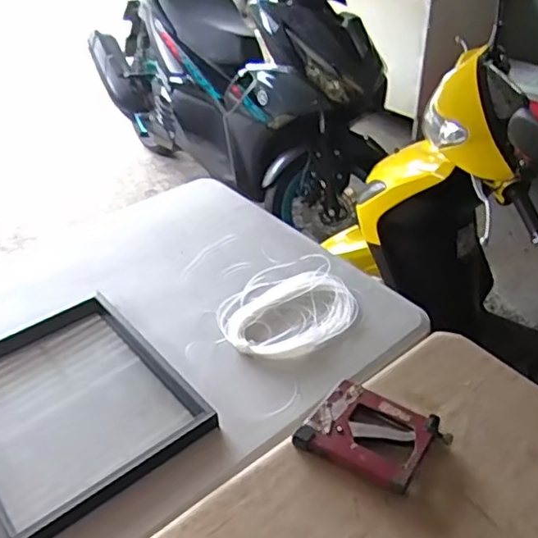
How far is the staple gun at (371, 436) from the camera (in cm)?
80.0
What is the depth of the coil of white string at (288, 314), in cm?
104.7
